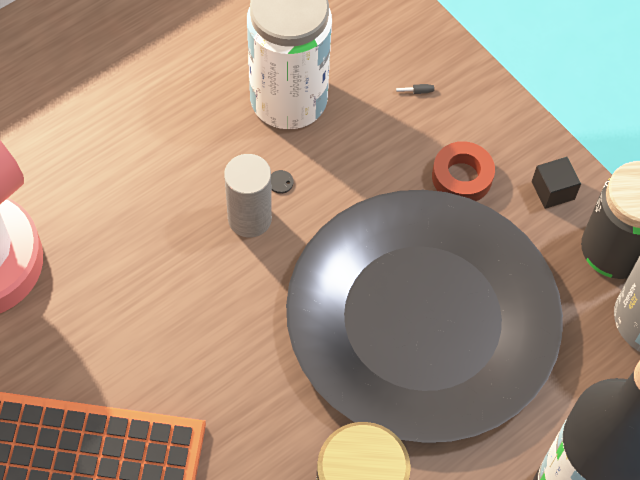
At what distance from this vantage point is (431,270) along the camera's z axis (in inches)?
48.64

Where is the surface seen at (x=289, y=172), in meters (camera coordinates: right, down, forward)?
(-0.030, -0.066, 1.286)

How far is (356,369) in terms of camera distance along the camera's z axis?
1.18 metres

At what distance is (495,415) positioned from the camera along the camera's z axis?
1.16m

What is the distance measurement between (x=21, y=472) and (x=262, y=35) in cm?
43.9

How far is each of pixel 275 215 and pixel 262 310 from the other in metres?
0.10

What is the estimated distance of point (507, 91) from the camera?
1336 millimetres

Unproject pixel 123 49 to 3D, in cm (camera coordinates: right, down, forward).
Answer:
(-20.2, -19.6, 134.8)

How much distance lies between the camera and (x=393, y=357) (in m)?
1.19

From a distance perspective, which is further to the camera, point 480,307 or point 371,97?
point 371,97

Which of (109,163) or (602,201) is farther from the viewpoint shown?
(109,163)

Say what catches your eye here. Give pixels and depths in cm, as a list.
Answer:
- cylinder (248, 195): 117.8 cm
- jar (289, 60): 119.8 cm

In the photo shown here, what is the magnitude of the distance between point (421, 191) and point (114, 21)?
375 millimetres

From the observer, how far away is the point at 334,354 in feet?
3.90

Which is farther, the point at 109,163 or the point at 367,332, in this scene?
the point at 109,163

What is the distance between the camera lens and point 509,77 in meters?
1.34

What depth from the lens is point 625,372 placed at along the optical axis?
119.7 cm

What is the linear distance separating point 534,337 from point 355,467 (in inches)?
9.83
